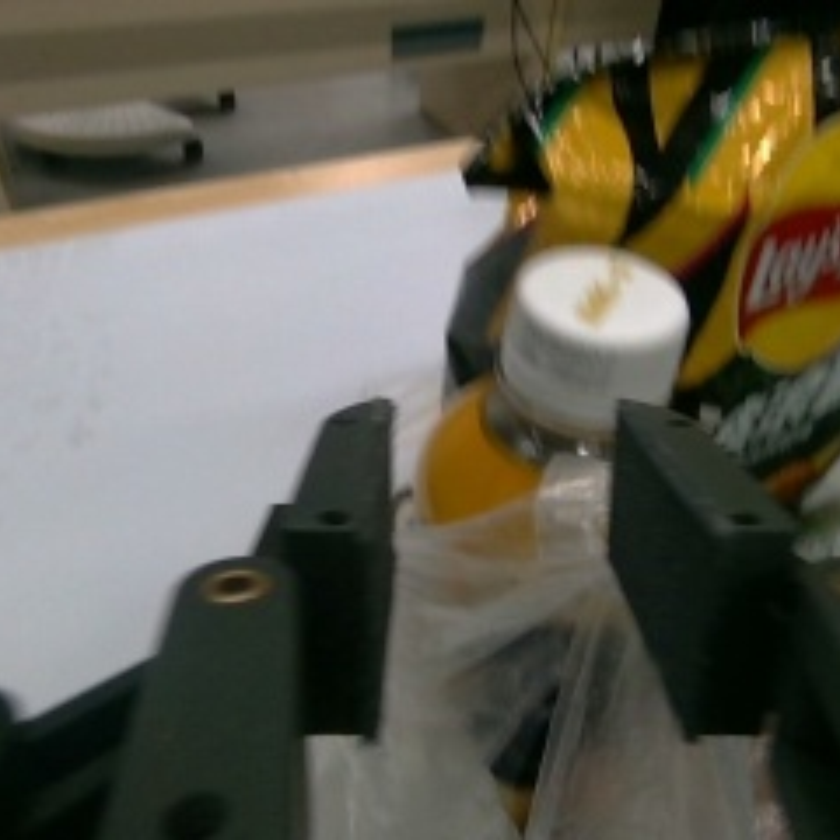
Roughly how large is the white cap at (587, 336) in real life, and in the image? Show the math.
Actual size ≈ 3.0 cm
Opposite edges: (508, 316), (681, 360)
Size in the image = √((681 − 508)² + (360 − 316)²) = 179 px
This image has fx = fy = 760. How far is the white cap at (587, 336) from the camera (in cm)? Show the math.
Depth = focal length × actual size ÷ size in the image = 760 × 3.0 ÷ 179 = 12.7 cm
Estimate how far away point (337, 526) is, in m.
0.07
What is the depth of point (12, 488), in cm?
31.2
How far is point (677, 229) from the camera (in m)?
0.15
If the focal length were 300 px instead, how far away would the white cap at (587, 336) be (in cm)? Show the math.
Depth = focal length × actual size ÷ size in the image = 300 × 3.0 ÷ 179 = 5.0 cm
